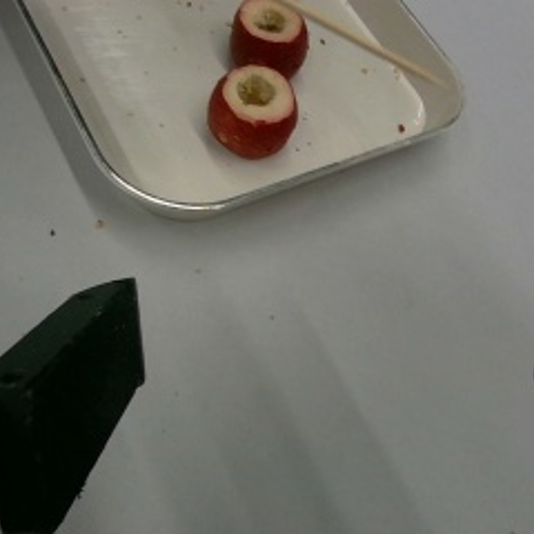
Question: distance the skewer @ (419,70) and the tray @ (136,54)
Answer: Approx. 11.8 centimeters.

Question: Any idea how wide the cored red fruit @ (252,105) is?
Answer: Approx. 2.9 centimeters.

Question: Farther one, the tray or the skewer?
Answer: The skewer.

